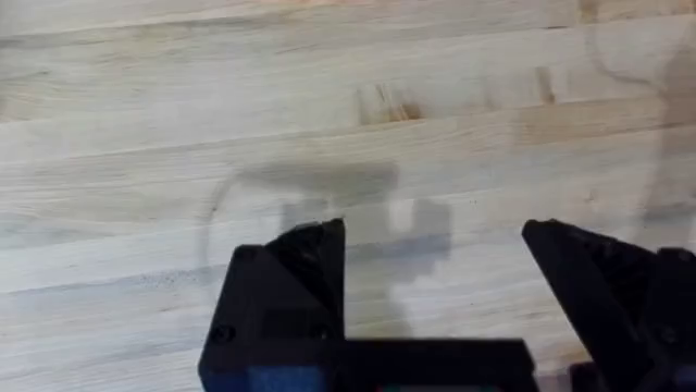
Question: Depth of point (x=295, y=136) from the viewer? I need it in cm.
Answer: Estimated at 45.6 cm.

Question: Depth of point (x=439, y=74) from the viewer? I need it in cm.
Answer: Estimated at 46.8 cm.

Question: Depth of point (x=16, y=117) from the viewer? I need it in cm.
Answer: Estimated at 43.4 cm.

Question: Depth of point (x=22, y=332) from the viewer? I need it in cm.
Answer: Estimated at 43.7 cm.

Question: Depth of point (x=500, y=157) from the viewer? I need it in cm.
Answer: Estimated at 47.4 cm.

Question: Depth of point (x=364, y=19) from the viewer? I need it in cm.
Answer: Estimated at 46.0 cm.

